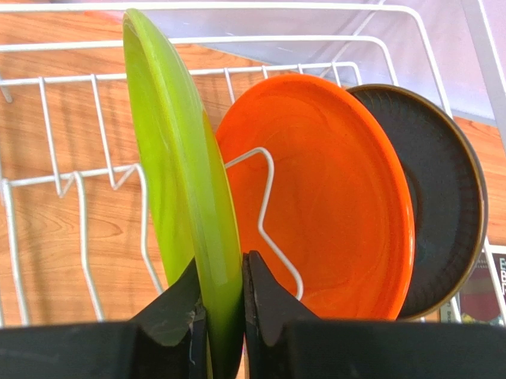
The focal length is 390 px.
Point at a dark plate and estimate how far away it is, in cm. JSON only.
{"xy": [441, 207], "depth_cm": 18.9}
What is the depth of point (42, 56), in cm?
25.8
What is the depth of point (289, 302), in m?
0.093
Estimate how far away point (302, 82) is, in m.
0.174
